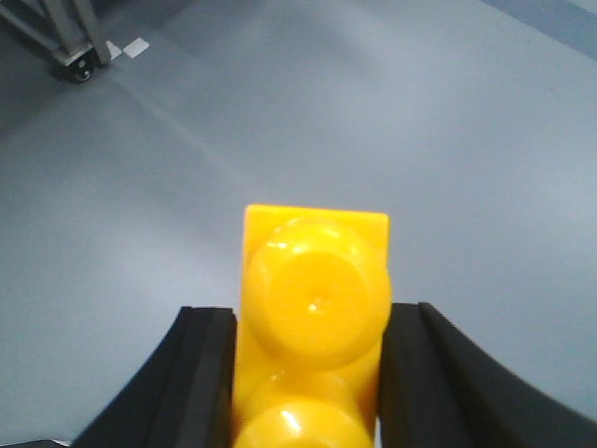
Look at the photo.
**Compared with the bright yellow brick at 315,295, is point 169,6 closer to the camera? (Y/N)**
N.

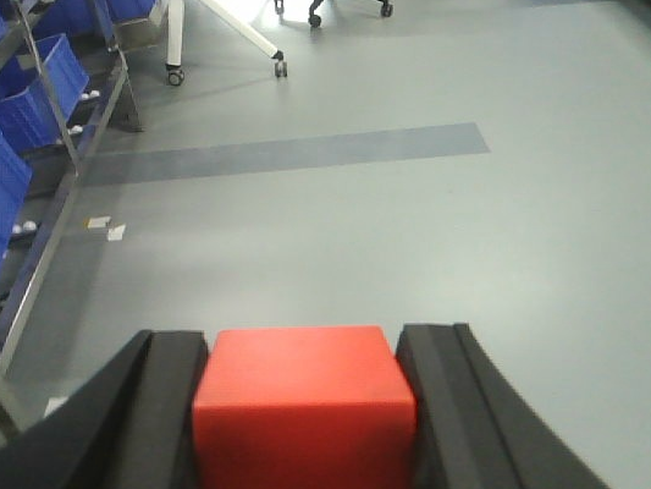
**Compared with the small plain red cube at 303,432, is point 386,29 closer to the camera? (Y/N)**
N.

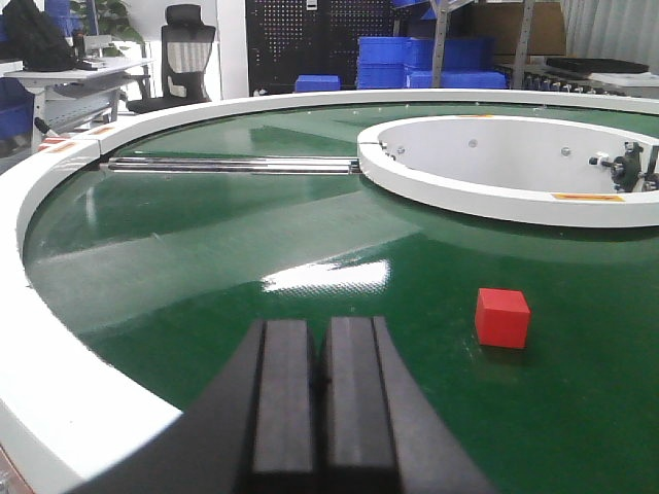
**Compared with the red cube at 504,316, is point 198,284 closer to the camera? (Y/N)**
N.

